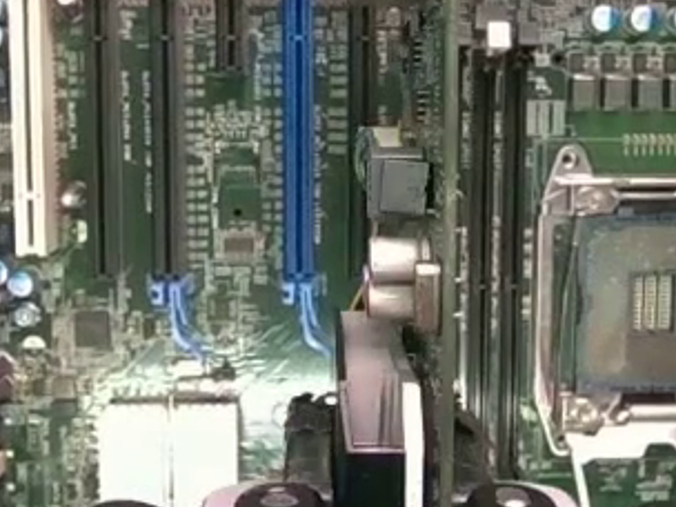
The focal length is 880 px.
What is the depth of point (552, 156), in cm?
28.2
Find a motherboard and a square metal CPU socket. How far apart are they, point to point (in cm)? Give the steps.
Motherboard: pixel (170, 90), depth ≈ 27.6 cm
Square metal CPU socket: pixel (654, 303), depth ≈ 28.6 cm
Difference in the image plane ≈ 17.1 cm
Depth difference = 28.6 − 27.6 = 1.0 cm
Straight-line distance = √(difference in the image plane² + depth difference²) = √(17.1² + 1.0²) = 17.1 cm
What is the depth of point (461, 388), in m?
0.282
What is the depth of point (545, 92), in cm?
28.0
